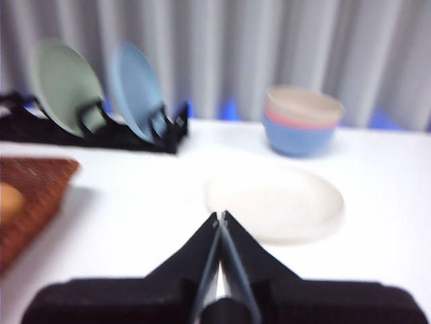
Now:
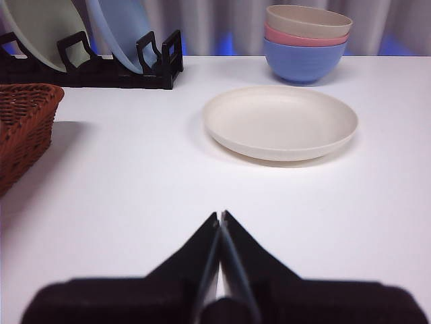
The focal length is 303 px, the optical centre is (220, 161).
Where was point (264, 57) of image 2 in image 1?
[263, 128]
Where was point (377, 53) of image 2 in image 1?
[367, 127]
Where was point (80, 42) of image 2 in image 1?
[96, 106]
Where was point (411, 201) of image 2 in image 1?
hidden
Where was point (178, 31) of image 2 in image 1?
[186, 103]
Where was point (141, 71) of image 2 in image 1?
[149, 138]
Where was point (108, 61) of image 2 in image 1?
[121, 126]
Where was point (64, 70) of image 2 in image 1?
[81, 135]
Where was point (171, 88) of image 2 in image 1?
[175, 152]
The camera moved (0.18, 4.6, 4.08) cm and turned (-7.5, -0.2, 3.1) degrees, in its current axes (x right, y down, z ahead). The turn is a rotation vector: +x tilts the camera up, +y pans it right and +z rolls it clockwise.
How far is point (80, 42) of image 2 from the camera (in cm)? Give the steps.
Same point in image 1: (96, 106)
Lens distortion: small
Corrected for the turn = (96, 106) rotated by (7.5, 0.2, -3.1) degrees = (89, 71)
Parallax in y = 71 - 42 = 29 px
Pixels from centre = 71 - 161 = -90 px
Depth = (focal length * move down - pixels from centre * move ahead) / parallax = (303 * 4.6 - (-90) * 4.08) / 29 = (1393.8 - (-367.2)) / 29 = 1761 / 29 = 60.7 cm
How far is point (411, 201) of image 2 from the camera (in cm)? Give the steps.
Same point in image 1: hidden, so can't triangulate
Depth by eye: about 30.2 cm
